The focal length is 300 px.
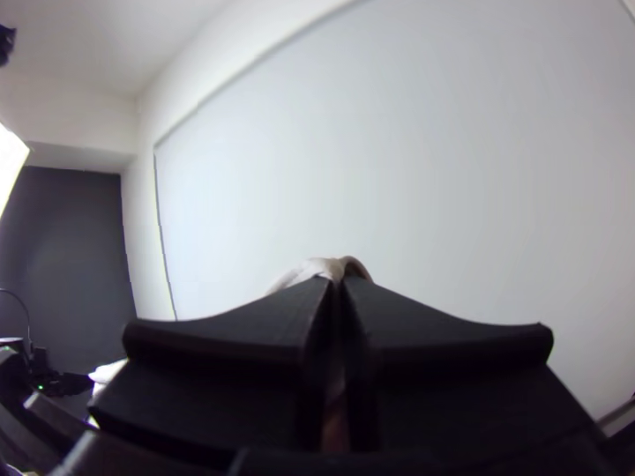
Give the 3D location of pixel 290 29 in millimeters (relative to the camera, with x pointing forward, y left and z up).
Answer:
(792, 97, 654)

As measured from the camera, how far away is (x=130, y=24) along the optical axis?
90.6 centimetres

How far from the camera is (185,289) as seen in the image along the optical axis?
117.9 centimetres

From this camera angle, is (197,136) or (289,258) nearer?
(289,258)

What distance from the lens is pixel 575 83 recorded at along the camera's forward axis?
15.71 inches

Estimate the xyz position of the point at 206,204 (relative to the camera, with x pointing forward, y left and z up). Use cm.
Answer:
(105.3, 40.5, 11.6)

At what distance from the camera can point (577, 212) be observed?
44.3cm

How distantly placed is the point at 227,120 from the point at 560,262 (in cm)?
106.3

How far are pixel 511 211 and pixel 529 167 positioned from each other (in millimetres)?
100

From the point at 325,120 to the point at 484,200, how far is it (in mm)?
446

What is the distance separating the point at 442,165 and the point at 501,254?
23.1 centimetres

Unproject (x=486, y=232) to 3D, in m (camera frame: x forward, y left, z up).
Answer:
(0.559, -0.348, 0.004)

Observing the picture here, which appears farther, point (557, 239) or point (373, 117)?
point (373, 117)

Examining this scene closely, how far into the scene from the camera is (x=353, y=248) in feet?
2.419

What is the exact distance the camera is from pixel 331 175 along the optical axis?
0.755m

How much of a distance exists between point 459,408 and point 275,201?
0.851m

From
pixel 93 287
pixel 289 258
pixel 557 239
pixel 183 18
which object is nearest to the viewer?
pixel 557 239

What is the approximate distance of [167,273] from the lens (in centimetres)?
127.1

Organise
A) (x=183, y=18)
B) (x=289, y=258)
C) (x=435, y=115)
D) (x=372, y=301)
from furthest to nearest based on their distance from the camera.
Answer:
(x=183, y=18) → (x=289, y=258) → (x=435, y=115) → (x=372, y=301)

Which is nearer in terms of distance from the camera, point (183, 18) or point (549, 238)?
point (549, 238)

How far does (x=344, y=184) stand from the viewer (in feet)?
2.417

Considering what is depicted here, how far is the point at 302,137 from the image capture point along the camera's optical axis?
0.794m

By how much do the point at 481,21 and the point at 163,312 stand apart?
167.2 cm
